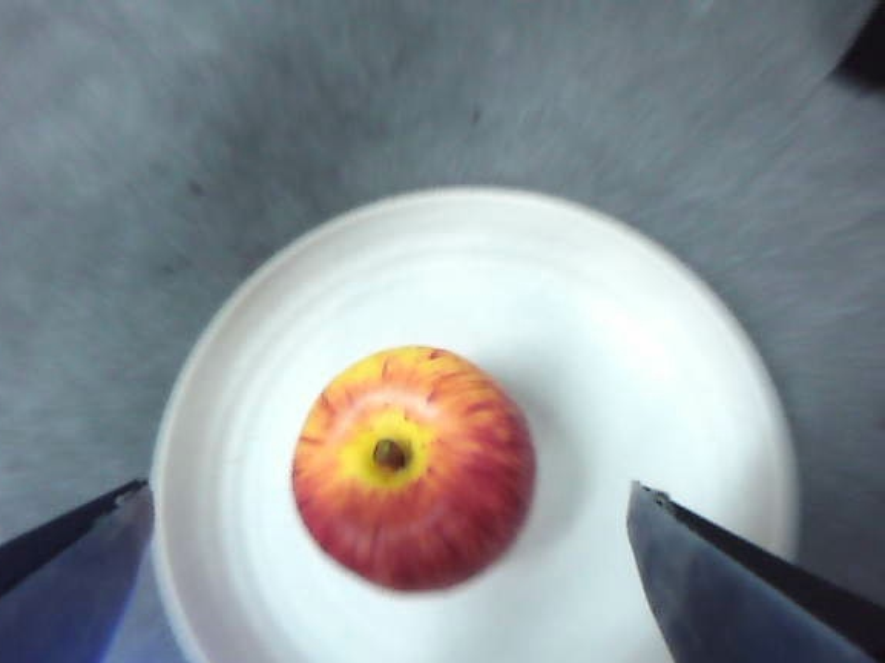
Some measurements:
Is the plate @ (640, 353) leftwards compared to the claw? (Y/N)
N
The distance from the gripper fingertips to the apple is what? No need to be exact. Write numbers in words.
forty-four millimetres
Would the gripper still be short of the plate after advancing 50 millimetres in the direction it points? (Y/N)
Y
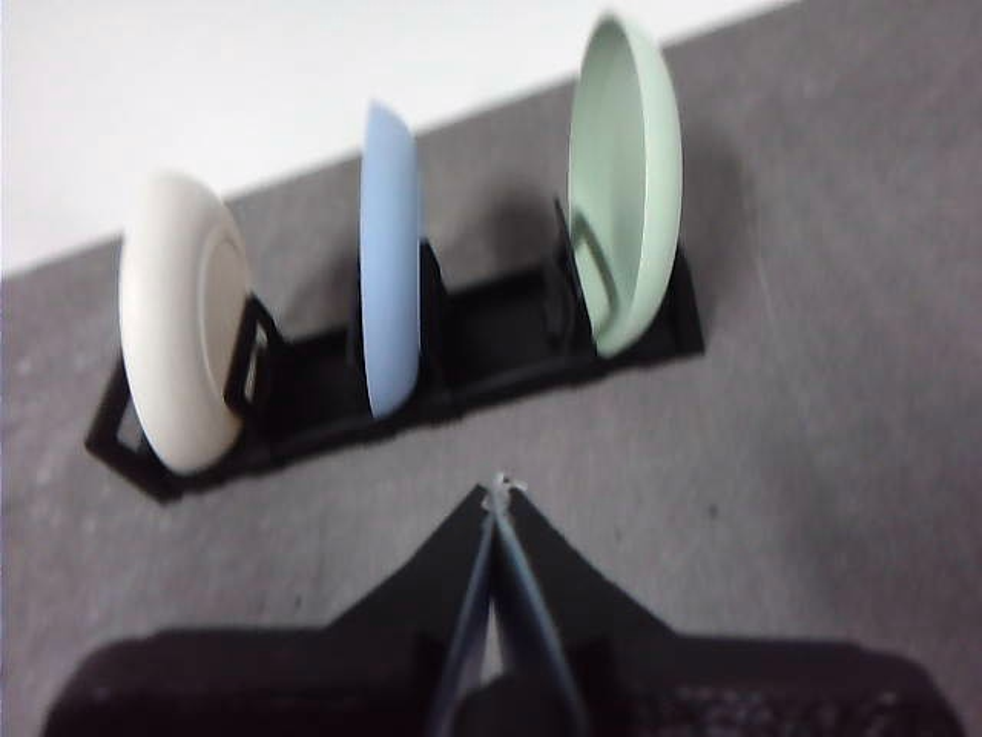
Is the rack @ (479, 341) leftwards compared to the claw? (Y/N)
Y
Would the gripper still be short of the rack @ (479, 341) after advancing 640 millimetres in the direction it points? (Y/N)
N
